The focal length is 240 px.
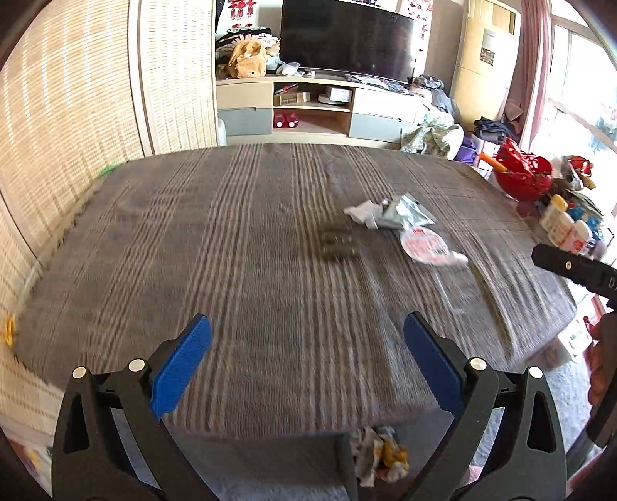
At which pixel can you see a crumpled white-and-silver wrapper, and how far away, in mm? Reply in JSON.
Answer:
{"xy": [389, 214], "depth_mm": 294}

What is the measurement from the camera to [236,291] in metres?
0.229

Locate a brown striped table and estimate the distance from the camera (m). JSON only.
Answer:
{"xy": [231, 239], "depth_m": 0.280}

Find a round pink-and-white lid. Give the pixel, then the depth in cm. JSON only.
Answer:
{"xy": [422, 242], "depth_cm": 27.6}

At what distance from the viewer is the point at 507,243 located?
324mm

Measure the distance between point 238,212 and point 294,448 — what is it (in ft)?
0.946

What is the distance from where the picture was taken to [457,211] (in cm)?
37.2

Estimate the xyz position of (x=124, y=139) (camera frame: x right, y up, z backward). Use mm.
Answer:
(-510, 300, -451)

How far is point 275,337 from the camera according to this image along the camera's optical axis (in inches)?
7.84

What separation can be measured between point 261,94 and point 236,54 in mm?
339

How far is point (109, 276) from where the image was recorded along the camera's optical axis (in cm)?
21.8

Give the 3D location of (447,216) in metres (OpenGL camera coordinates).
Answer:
(0.238, 0.056, -0.357)

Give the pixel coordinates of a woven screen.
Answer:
(69, 115)

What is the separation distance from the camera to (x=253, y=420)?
0.145 metres

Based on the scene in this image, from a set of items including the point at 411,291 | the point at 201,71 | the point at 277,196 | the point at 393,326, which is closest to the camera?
the point at 393,326

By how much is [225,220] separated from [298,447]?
0.905ft

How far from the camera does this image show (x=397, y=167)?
1.542 feet

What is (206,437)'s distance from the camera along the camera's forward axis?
0.130m

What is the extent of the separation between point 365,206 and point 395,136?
142.7 cm

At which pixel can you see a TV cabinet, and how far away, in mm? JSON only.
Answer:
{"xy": [316, 108], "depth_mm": 1331}

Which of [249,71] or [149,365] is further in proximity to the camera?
[249,71]

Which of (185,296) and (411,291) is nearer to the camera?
(185,296)
